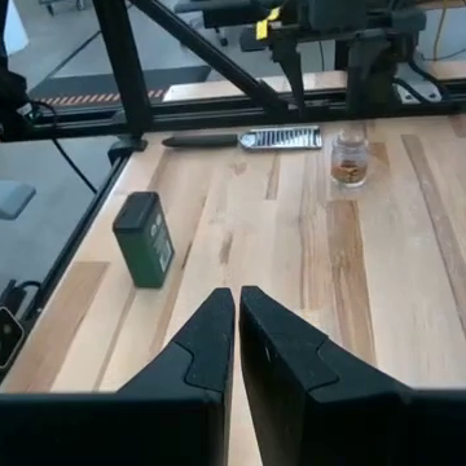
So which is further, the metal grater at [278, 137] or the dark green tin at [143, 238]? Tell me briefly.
The metal grater is further.

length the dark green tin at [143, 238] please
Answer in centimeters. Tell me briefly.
Around 9.7 cm, longest side.

